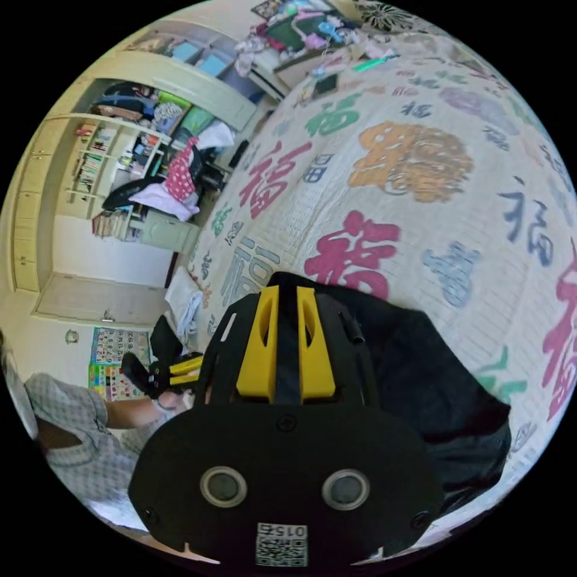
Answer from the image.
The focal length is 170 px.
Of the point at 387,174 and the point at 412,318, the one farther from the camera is the point at 387,174.
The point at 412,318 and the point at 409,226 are 3.9 inches apart.
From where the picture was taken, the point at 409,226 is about 5.8 inches away.
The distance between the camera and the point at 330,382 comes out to 2.4 inches.
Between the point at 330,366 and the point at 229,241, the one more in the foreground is the point at 330,366.
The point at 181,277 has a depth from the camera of 21.1 inches.
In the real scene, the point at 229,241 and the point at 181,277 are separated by 11.9 inches, point to point.
